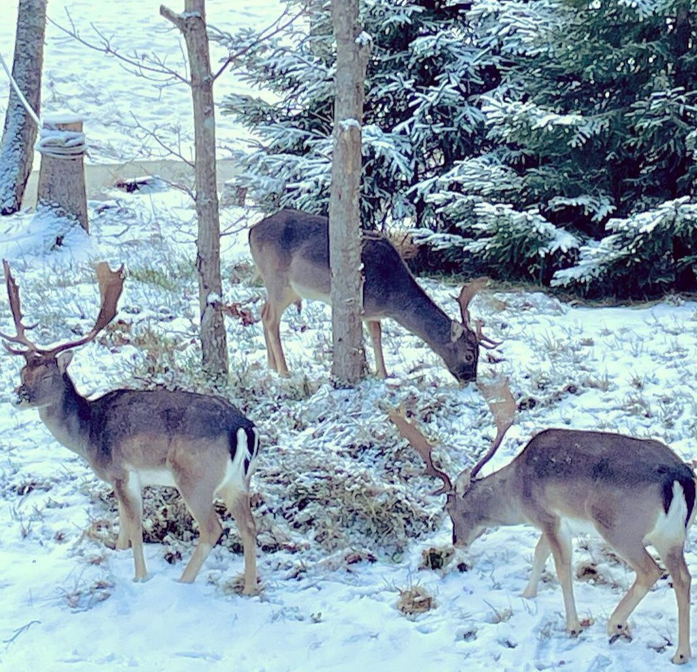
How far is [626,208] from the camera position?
9.20m

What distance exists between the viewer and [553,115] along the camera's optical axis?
8.54m

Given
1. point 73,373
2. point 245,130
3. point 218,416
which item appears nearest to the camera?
point 218,416

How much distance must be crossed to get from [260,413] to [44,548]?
5.78ft

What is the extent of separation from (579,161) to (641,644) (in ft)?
18.3

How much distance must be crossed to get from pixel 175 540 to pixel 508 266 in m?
5.12

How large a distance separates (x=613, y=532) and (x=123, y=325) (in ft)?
15.9

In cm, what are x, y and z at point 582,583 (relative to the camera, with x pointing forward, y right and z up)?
(496, 106, -112)

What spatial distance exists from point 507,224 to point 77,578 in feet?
16.5

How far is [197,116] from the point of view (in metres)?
6.68

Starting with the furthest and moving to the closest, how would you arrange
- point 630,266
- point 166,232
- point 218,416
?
point 166,232 → point 630,266 → point 218,416

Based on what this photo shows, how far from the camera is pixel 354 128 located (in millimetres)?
6503

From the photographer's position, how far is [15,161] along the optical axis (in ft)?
40.3

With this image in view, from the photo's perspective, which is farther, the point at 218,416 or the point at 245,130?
the point at 245,130

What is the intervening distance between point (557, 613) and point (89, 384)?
149 inches

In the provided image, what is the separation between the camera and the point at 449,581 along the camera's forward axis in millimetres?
5040

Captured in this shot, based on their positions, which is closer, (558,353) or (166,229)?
(558,353)

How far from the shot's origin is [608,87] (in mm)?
9171

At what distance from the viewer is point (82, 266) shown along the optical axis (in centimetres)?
1046

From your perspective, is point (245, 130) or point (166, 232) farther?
point (245, 130)

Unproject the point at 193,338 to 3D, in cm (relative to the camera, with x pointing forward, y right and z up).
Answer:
(789, -112, -2)

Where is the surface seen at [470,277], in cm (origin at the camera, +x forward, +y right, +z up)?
(1011, 113, 54)

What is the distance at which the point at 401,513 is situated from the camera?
17.9 ft
